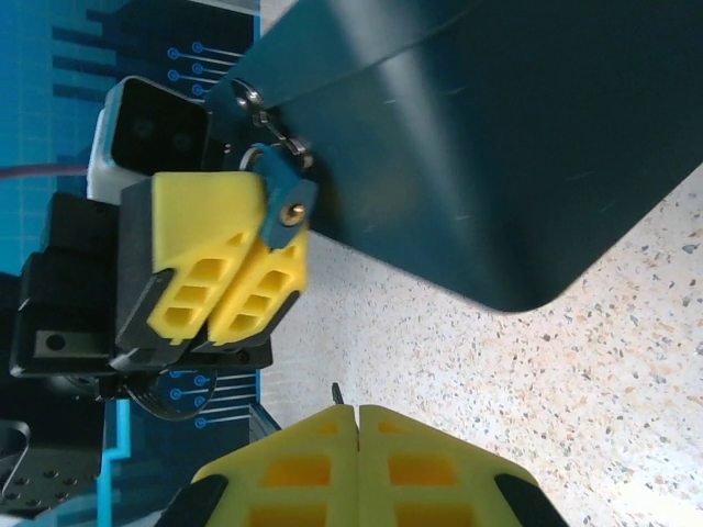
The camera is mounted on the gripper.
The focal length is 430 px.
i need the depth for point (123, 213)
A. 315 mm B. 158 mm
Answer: B. 158 mm
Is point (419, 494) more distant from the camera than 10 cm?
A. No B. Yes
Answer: A. No
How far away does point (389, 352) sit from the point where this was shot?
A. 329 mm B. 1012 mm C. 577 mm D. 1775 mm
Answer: A. 329 mm
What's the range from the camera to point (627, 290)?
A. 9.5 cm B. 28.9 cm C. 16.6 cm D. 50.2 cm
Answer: C. 16.6 cm
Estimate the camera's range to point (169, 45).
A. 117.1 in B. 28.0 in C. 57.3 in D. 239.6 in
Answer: B. 28.0 in
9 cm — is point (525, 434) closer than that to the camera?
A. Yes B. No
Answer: B. No
